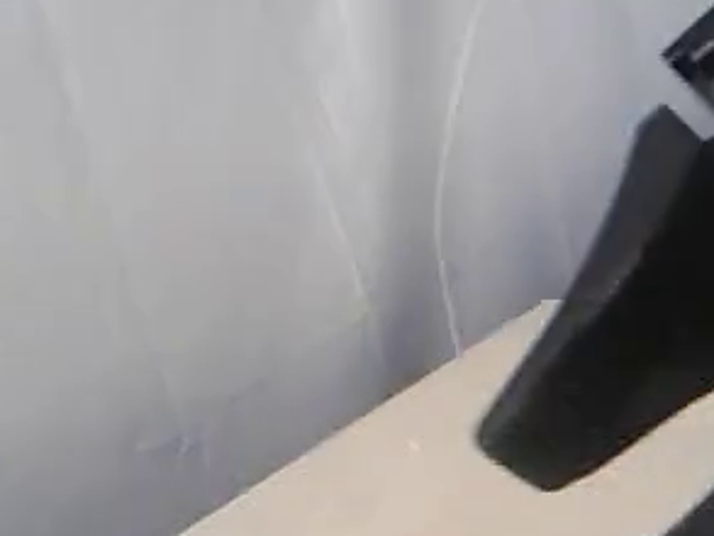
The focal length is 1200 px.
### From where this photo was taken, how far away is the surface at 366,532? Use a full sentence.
The depth of the surface at 366,532 is 81.2 cm.

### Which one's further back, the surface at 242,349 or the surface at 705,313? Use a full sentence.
Looking at the surface at 242,349 and the surface at 705,313, the one further back is the surface at 242,349.

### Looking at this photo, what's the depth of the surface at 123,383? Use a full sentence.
The camera is separated from the surface at 123,383 by 94.7 cm.

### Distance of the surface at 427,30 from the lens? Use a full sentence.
Measured from the camera, the surface at 427,30 is 111.6 cm away.

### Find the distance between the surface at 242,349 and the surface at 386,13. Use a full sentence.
Going straight from the surface at 242,349 to the surface at 386,13 covers 32.3 cm.

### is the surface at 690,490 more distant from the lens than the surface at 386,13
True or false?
False.

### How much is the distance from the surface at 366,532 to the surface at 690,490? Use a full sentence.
A straight line from the surface at 366,532 to the surface at 690,490 would be 22.0 cm long.

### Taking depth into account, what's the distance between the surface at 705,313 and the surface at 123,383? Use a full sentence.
The distance of the surface at 705,313 from the surface at 123,383 is about 76.2 cm.

